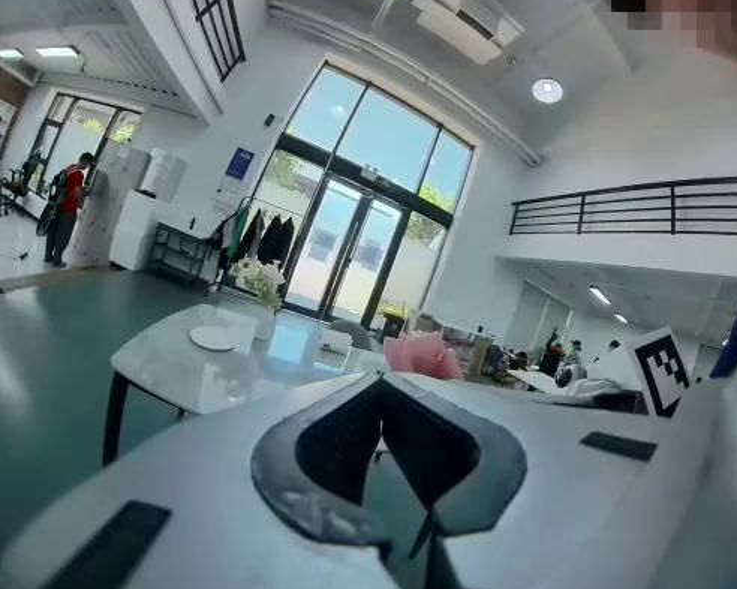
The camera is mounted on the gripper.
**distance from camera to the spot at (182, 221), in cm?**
260.1 cm

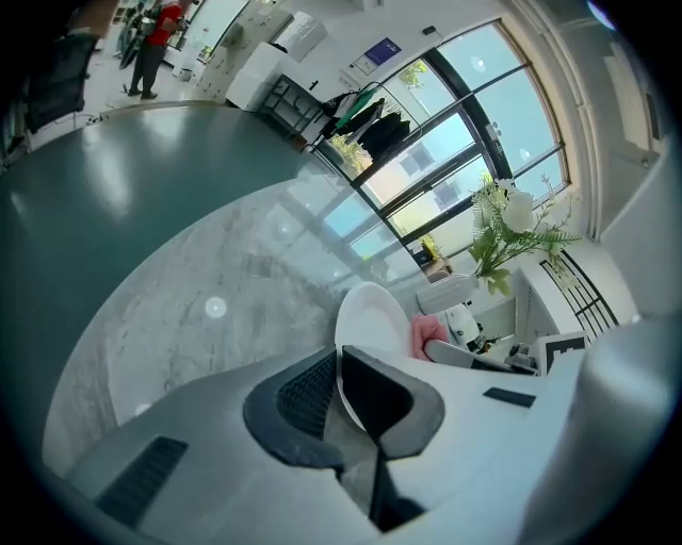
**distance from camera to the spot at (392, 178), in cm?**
250.7 cm

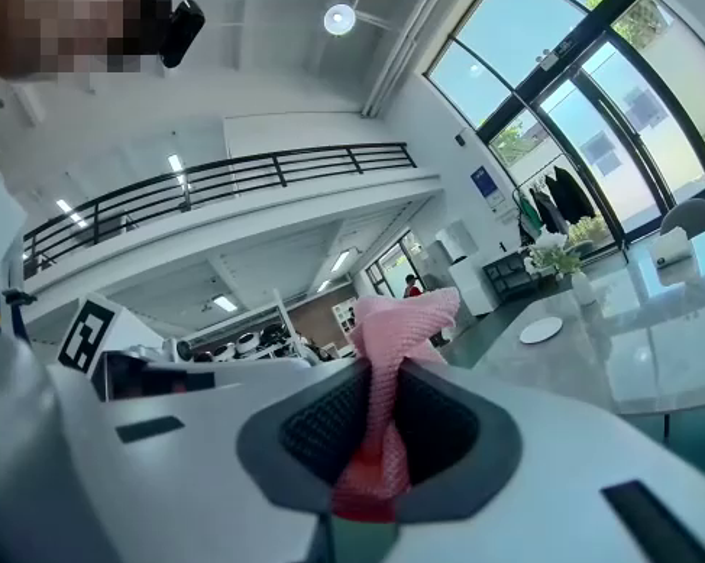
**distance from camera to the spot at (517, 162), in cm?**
239.3 cm

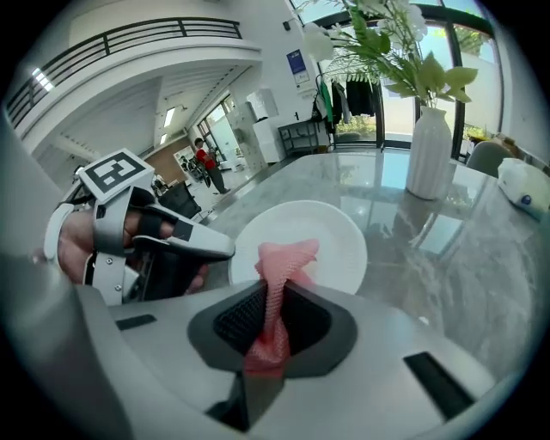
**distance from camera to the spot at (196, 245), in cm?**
11.1 cm

